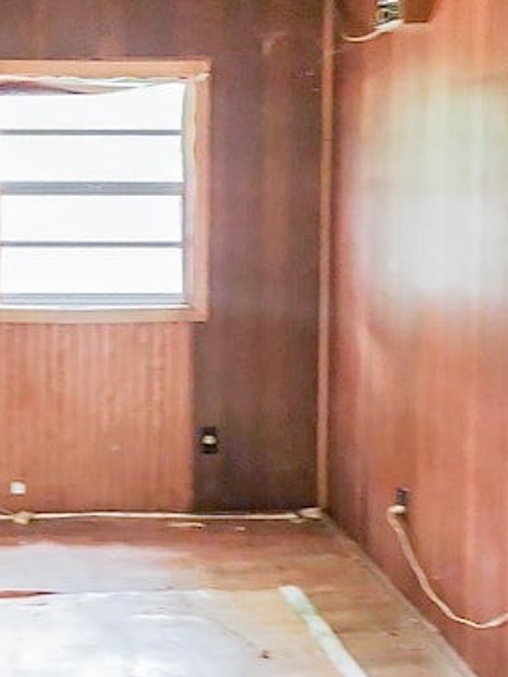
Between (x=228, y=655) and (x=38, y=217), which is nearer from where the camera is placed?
(x=228, y=655)

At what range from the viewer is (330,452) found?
5.91m

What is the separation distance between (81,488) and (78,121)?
1532 mm

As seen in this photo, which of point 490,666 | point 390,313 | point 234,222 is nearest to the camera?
point 490,666

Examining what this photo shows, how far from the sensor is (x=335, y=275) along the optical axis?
583 centimetres

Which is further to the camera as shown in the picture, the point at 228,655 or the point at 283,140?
the point at 283,140

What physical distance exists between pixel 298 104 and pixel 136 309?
1073 mm

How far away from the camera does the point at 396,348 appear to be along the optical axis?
490 centimetres

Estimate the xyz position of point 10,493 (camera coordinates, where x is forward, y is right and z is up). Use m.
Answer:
(5.84, -1.03, -0.66)

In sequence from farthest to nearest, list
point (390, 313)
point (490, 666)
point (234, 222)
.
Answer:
point (234, 222) → point (390, 313) → point (490, 666)

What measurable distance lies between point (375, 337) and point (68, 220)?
1.47 m

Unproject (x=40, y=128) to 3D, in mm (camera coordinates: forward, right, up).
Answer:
(5768, -880, 864)

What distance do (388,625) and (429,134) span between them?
1.56 meters

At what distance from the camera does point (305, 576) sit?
16.6 ft

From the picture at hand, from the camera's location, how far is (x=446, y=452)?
4307 mm

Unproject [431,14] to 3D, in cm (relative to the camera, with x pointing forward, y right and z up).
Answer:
(445, 54, 100)

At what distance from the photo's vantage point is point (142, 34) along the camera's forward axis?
5.74 m

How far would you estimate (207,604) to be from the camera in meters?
4.68

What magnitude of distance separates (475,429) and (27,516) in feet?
7.92

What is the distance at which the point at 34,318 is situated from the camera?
5.77m

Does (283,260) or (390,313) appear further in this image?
(283,260)

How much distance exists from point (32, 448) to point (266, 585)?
4.57 ft

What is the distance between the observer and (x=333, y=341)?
5841 mm
